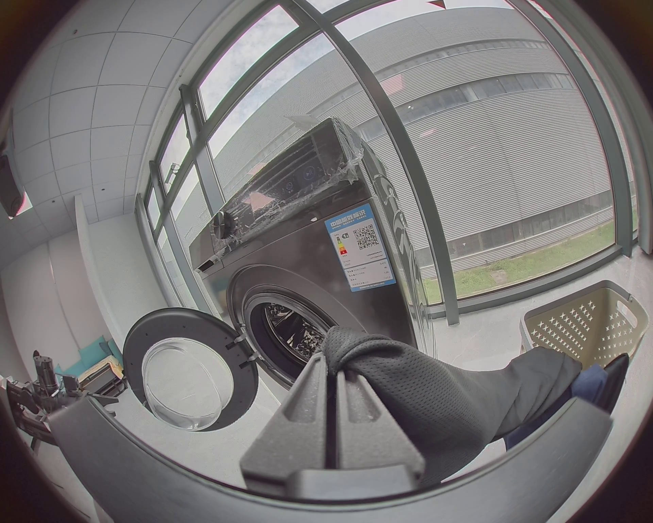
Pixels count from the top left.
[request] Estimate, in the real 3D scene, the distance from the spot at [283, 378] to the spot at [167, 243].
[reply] Straight line: 3.279 meters.
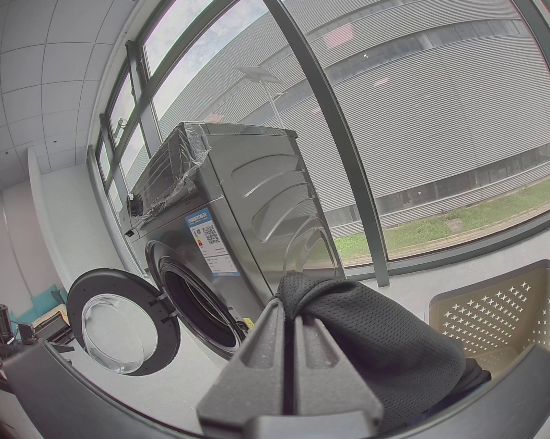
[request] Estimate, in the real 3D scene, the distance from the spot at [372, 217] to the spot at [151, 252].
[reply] Straight line: 0.860 meters.
